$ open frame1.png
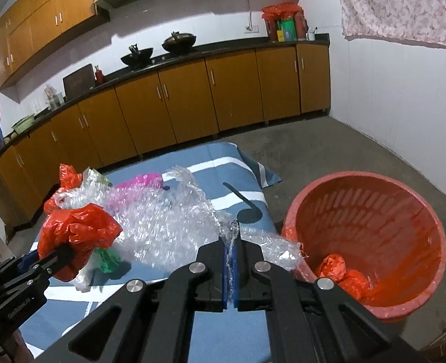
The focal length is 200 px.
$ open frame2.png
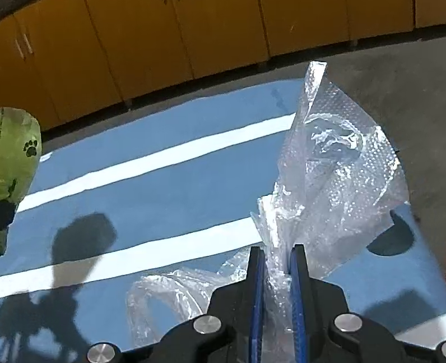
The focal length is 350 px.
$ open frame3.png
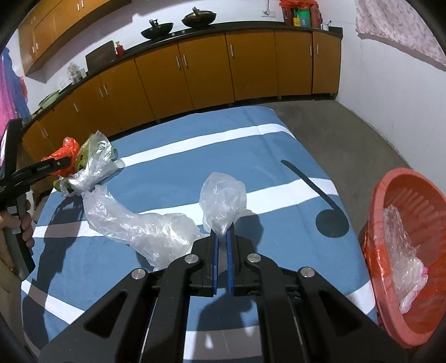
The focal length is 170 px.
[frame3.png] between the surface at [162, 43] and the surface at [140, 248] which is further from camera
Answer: surface at [162, 43]
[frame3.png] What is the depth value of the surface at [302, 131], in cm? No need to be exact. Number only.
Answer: 109
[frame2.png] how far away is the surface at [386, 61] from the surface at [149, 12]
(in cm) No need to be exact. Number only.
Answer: 111
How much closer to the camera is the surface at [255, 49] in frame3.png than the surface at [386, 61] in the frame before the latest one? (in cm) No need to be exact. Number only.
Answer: 35
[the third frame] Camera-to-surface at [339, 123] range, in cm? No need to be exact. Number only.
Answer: 111
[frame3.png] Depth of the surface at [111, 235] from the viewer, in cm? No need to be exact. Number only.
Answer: 11
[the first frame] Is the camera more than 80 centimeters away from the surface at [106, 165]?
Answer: yes
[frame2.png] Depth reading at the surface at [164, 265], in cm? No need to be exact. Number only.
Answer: 26
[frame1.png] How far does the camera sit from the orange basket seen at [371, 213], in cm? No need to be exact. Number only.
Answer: 33
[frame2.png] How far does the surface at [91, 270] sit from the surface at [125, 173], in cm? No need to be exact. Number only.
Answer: 13
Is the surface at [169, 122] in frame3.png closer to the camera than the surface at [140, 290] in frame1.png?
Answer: no
